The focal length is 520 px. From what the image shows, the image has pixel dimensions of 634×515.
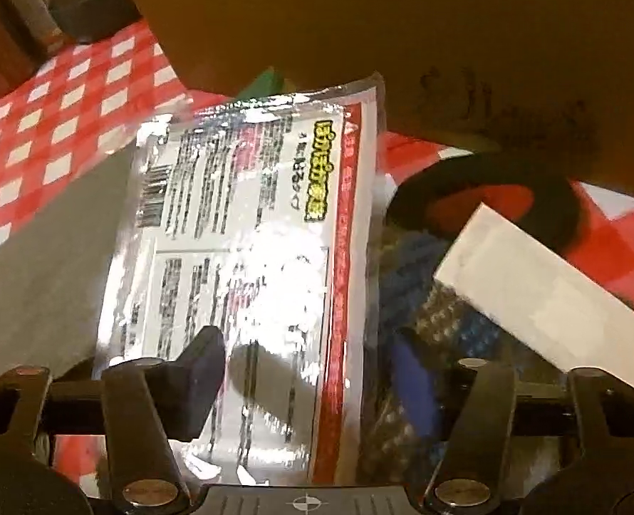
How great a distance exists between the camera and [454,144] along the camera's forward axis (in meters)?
0.266

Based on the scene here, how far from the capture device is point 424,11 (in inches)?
7.96

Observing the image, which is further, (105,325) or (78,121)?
(78,121)

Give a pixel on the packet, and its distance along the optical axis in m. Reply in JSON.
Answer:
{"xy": [251, 267], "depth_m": 0.181}

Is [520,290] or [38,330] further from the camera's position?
[38,330]

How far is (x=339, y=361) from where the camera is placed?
159 mm

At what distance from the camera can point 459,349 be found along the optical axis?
6.67 inches

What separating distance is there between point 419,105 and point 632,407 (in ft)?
0.676

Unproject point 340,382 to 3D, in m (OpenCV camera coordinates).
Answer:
(0.007, 0.038, 0.158)

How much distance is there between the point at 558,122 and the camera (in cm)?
20.9

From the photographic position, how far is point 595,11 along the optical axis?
15.4 cm

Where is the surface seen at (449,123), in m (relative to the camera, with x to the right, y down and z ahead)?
(0.066, -0.066, 0.254)

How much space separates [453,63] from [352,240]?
0.106 m

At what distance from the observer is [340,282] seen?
16.6cm

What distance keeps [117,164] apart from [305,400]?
0.186m

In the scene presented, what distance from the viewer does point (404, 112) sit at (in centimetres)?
26.8

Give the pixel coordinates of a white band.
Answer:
(555, 310)

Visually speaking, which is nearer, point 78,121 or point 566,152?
point 566,152

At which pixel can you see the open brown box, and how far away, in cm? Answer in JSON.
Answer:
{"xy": [449, 32], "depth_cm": 20.5}

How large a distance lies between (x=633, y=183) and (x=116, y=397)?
22.4cm
